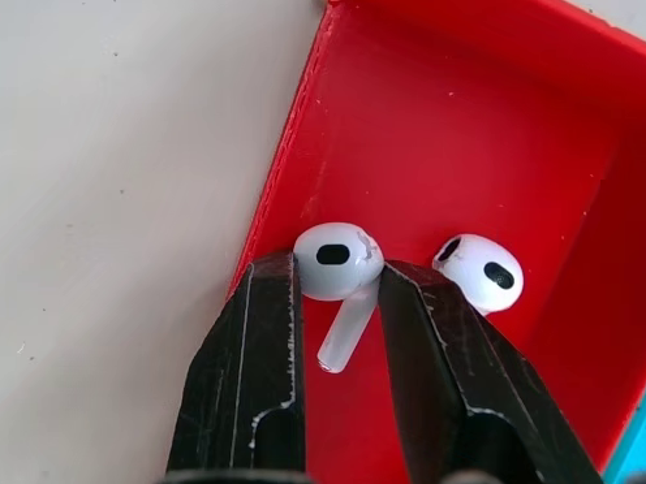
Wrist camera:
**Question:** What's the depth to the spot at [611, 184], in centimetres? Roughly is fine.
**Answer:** 12 centimetres

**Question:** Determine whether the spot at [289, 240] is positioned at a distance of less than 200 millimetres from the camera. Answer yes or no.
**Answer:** Yes

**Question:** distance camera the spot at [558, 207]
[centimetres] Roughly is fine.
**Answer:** 12 centimetres

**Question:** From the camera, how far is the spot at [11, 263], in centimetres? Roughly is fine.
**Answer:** 10 centimetres

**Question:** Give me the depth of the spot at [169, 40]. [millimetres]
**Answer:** 96 millimetres

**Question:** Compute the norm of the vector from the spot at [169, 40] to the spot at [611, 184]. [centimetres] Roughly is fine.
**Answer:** 10 centimetres

